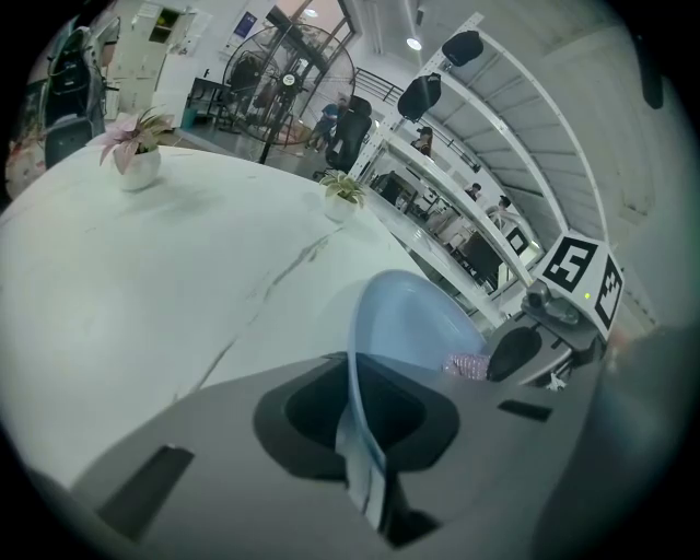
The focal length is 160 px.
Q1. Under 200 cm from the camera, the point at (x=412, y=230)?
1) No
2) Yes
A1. 2)

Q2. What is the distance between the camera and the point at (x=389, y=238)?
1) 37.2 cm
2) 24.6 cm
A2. 1)

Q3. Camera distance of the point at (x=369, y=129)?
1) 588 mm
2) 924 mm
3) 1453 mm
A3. 3)

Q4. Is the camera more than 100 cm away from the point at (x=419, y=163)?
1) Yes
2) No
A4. 2)

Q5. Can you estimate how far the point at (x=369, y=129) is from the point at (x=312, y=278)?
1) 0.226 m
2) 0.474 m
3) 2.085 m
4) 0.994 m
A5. 3)

